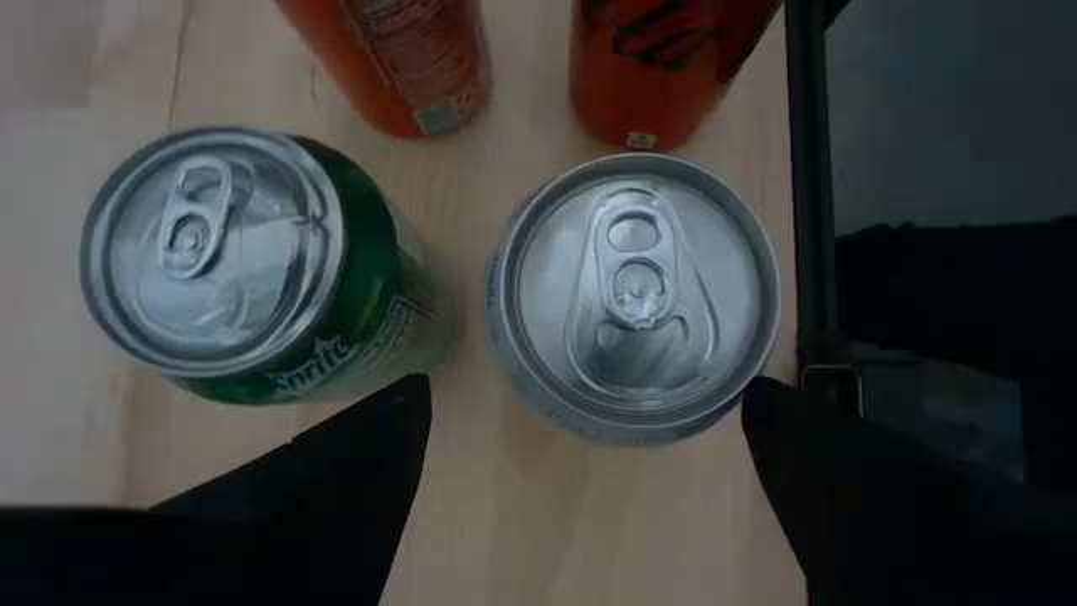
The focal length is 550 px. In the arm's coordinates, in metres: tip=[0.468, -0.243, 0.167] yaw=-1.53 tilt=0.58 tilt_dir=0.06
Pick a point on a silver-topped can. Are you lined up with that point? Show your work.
Silver-topped can: at (640, 295)
Going straight down, the gripper lands at: (592, 403)
Offset right in the image ≈ 0.009 m
Offset up in the image ≈ 0.019 m
Image right, in the arm's axes = (cos(yaw), sin(yaw)) = (cos(-1.53), sin(-1.53)) = (0.041, -0.999)
Image up, in the arm's axes = (-sin(yaw), cos(yaw)) = (0.999, 0.041)
Move = offset right × image right + offset up × image up = 0.009 × (0.041, -0.999) + 0.019 × (0.999, 0.041) = (0.019, -0.008) m
Target = tip + move = (0.468, -0.243) + (0.019, -0.008) = (0.487, -0.251) m
Distance to move = √(0.019² + (-0.008)²) = 0.021 m
Lined up (within 0.02 m)? 0.021 ≥ 0.02, so no
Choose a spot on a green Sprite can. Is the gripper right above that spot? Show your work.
Green Sprite can: at (236, 270)
Going straight down, the gripper lands at: (592, 403)
Offset right in the image ≈ -0.068 m
Offset up in the image ≈ 0.025 m
Image right, in the arm's axes = (cos(yaw), sin(yaw)) = (cos(-1.53), sin(-1.53)) = (0.041, -0.999)
Image up, in the arm's axes = (-sin(yaw), cos(yaw)) = (0.999, 0.041)
Move = offset right × image right + offset up × image up = -0.068 × (0.041, -0.999) + 0.025 × (0.999, 0.041) = (0.022, 0.069) m
Target = tip + move = (0.468, -0.243) + (0.022, 0.069) = (0.490, -0.174) m
Distance to move = √(0.022² + 0.069²) = 0.072 m
Lined up (within 0.02 m)? 0.072 ≥ 0.02, so no
